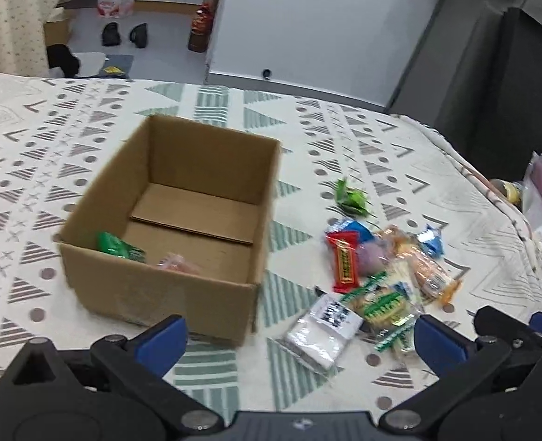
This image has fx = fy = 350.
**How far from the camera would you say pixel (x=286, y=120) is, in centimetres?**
Around 58 centimetres.

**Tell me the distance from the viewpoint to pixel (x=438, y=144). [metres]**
0.65 metres, roughly.

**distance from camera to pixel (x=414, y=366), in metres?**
Maybe 0.31 metres.

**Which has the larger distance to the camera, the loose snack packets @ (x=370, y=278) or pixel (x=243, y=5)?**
The farther one is pixel (x=243, y=5).

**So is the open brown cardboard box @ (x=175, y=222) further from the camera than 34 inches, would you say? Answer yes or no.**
No

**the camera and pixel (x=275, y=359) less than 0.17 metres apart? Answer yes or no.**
No

